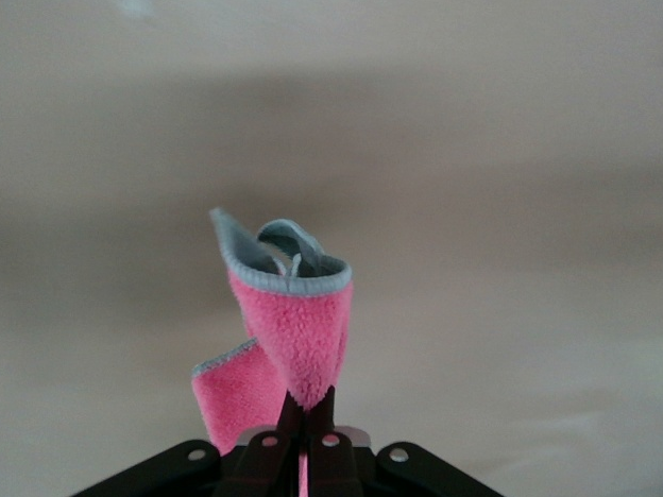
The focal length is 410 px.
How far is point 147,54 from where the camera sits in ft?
1.127

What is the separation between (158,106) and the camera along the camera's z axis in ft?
1.194

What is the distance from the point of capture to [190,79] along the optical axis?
0.357 m

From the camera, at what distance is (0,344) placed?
17.92 inches

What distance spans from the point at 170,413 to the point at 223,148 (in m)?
0.365

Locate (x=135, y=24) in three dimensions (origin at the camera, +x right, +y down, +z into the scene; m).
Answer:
(-0.158, -0.180, 0.333)

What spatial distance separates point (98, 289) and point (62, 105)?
0.188 meters

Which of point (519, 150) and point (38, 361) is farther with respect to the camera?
point (38, 361)

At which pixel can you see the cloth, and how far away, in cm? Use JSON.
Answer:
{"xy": [293, 330], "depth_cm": 13.5}

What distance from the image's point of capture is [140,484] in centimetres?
9.6

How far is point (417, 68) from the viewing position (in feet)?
1.240

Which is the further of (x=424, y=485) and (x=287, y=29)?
(x=287, y=29)

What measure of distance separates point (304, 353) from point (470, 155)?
352 mm

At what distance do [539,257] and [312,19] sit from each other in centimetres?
37.3

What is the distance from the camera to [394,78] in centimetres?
37.9

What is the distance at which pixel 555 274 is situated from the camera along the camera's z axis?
518 mm

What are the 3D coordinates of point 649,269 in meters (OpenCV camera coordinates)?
(0.423, 0.028, 0.537)

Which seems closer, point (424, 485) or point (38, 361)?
point (424, 485)
